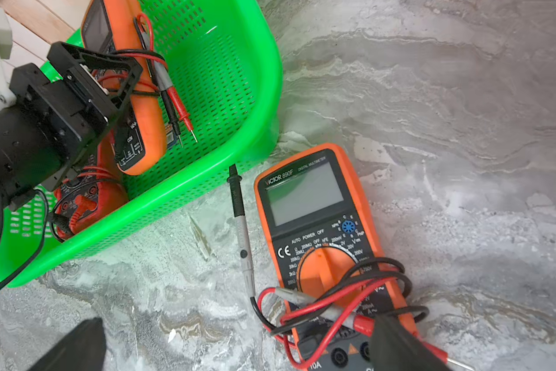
If the centre marker had to be moved to sit on the red multimeter at (x=91, y=201), should the marker go right or left?
Left.
If the orange multimeter at (x=128, y=26) were removed, would the number of items to the left of the gripper, from the camera's view, go down?
Yes.
Which way does the red multimeter at (x=91, y=201) travel if it's shoved outward, away from the photo's middle, left or right?
Left.
